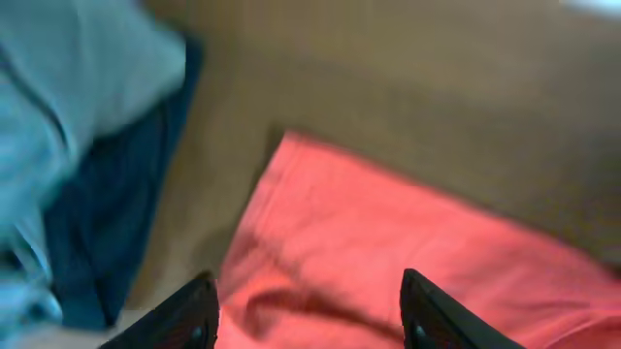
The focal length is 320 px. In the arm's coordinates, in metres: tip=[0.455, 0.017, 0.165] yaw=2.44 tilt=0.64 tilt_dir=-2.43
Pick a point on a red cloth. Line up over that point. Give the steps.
Red cloth: at (343, 224)
Going straight down, the gripper lands at: (285, 250)
Gap right in the picture ≈ 0.050 m
Gap up in the picture ≈ 0.023 m
Picture right, in the arm's axes = (cos(yaw), sin(yaw)) = (cos(2.44), sin(2.44)) = (-0.764, 0.645)
Picture up, in the arm's axes = (-sin(yaw), cos(yaw)) = (-0.645, -0.764)
Move = gap right × picture right + gap up × picture up = 0.050 × (-0.764, 0.645) + 0.023 × (-0.645, -0.764) = (-0.053, 0.015) m
Goal = tip + move = (0.455, 0.017) + (-0.053, 0.015) = (0.402, 0.032) m
Distance to move = √((-0.053)² + 0.015²) = 0.055 m
Lined up before moving (within 0.02 m)? 0.055 ≥ 0.02, so no
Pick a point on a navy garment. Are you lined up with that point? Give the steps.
Navy garment: at (98, 219)
Going straight down, the gripper lands at: (285, 250)
Gap right in the picture ≈ -0.127 m
Gap up in the picture ≈ 0.022 m
Picture right, in the arm's axes = (cos(yaw), sin(yaw)) = (cos(2.44), sin(2.44)) = (-0.764, 0.645)
Picture up, in the arm's axes = (-sin(yaw), cos(yaw)) = (-0.645, -0.764)
Move = gap right × picture right + gap up × picture up = -0.127 × (-0.764, 0.645) + 0.022 × (-0.645, -0.764) = (0.083, -0.099) m
Goal = tip + move = (0.455, 0.017) + (0.083, -0.099) = (0.538, -0.082) m
Distance to move = √(0.083² + (-0.099)²) = 0.129 m
Lined up (within 0.02 m)? 0.129 ≥ 0.02, so no
